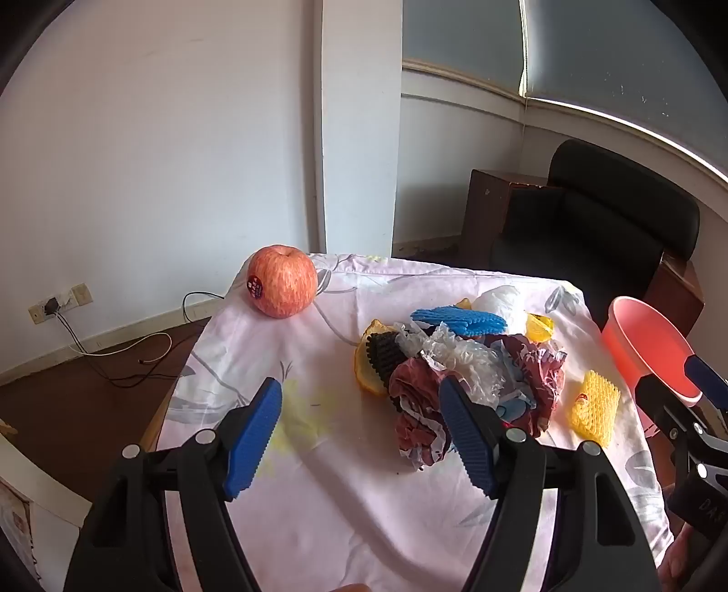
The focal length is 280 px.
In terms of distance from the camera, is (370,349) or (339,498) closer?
(339,498)

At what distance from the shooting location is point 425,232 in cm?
142.9

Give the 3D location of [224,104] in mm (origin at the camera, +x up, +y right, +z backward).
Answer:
(648, -435, -630)

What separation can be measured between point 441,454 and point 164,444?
221 mm

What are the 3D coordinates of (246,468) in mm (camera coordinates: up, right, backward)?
(-50, -36, -72)

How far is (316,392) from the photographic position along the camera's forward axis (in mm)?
233

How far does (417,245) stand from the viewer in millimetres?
1431

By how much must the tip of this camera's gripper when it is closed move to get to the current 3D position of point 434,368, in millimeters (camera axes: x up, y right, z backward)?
(-5, 48, -48)

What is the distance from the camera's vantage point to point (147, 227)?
0.744 metres

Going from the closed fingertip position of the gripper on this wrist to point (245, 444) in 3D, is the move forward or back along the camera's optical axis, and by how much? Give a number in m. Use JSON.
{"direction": "back", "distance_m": 0.055}

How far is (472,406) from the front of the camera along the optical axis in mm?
89

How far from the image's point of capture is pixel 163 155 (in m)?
0.637

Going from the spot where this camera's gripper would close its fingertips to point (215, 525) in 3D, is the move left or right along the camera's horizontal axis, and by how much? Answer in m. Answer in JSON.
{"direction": "left", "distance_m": 0.032}

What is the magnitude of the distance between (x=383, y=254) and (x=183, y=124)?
897 millimetres

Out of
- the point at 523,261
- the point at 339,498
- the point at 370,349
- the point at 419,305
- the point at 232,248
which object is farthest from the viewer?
the point at 232,248

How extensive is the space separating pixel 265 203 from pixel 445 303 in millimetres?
804

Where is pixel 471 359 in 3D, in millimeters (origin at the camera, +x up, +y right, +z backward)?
(-36, 77, -185)

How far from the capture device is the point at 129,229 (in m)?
0.711

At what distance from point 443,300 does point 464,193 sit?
128.5 centimetres

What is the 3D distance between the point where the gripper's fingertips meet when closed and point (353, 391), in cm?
11.4

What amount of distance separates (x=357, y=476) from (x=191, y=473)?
0.489ft

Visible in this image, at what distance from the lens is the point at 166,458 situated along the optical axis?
0.064 meters

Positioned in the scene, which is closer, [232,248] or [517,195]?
[517,195]

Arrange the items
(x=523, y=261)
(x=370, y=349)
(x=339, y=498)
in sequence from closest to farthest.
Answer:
(x=339, y=498) → (x=370, y=349) → (x=523, y=261)

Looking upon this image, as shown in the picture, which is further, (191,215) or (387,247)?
(387,247)

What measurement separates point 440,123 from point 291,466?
138.8 centimetres

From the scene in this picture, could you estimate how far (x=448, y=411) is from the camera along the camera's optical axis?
102mm
